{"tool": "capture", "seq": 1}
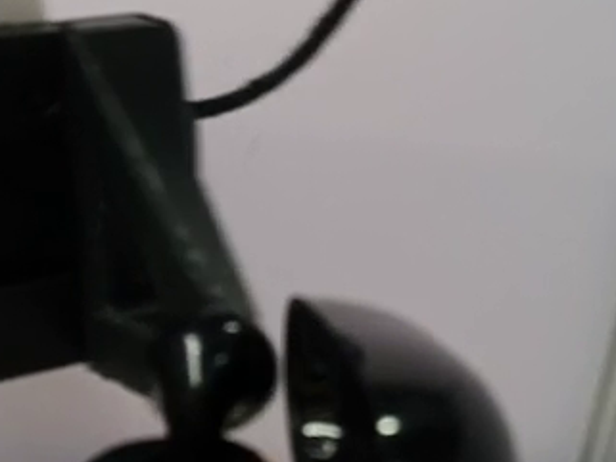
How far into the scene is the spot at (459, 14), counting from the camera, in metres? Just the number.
0.84
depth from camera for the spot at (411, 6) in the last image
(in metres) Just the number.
0.82
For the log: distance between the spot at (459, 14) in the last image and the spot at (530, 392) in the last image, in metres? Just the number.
0.38
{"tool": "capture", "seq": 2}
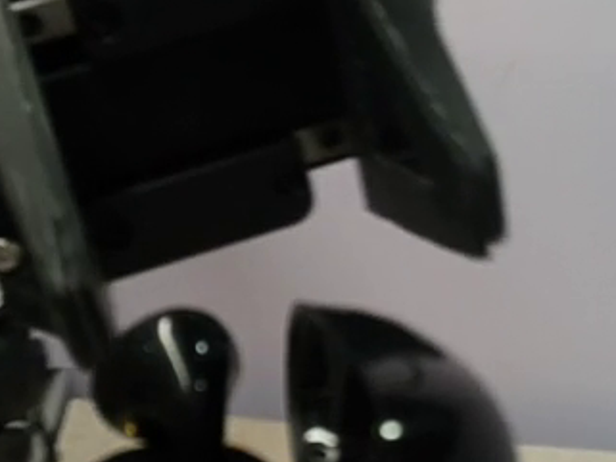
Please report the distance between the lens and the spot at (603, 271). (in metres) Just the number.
0.83
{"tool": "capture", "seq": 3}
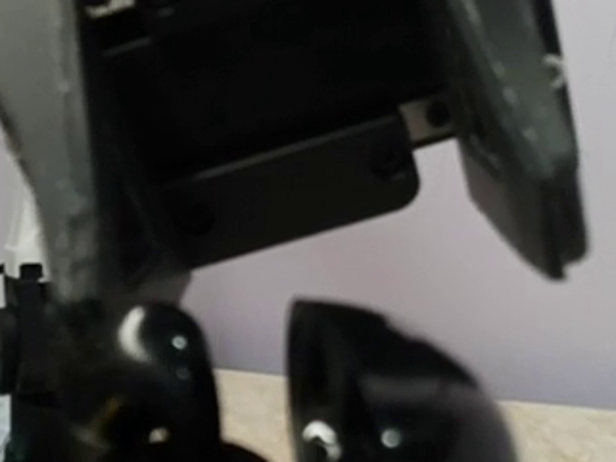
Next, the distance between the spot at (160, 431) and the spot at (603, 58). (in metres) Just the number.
0.70
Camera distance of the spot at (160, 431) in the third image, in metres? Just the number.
0.11
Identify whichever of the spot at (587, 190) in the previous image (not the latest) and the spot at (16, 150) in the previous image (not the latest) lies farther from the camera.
spot at (587, 190) in the previous image (not the latest)
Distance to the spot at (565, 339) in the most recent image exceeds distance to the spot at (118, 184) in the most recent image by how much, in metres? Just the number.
0.66
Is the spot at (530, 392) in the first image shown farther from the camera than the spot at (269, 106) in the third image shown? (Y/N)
Y.
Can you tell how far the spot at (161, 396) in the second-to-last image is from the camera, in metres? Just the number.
0.11
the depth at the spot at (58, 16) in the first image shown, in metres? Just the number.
0.73
